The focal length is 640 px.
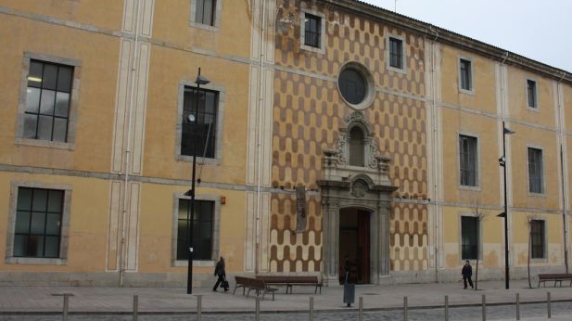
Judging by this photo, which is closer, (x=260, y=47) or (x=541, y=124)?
(x=260, y=47)

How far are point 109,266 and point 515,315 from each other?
41.8 ft

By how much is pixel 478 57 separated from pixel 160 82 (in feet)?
60.1

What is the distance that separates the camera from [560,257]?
35507mm

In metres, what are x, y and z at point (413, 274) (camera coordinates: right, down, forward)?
(5.78, 5.13, 28.83)

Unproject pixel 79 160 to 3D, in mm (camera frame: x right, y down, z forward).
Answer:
(-6783, -18, 21311)

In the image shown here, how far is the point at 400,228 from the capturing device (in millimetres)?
28664

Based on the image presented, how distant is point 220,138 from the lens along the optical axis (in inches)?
950

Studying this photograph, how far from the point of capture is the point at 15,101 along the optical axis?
20373 millimetres

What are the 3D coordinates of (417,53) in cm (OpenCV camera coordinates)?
(640, -521, 3084)

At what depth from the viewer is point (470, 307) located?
2010 cm

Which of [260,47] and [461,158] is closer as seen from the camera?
[260,47]

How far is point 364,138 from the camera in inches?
1107

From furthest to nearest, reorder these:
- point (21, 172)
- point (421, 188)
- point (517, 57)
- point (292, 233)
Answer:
point (517, 57), point (421, 188), point (292, 233), point (21, 172)

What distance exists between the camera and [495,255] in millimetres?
32270

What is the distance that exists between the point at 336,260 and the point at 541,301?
323 inches

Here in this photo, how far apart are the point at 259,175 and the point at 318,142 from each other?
3.28 m

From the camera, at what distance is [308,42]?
2716 centimetres

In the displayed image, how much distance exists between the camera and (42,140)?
819 inches

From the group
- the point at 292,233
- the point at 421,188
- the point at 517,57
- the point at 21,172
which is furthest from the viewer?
the point at 517,57

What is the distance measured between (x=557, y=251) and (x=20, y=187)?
1110 inches

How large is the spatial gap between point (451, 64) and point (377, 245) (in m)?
10.7

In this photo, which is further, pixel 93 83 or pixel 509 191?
pixel 509 191
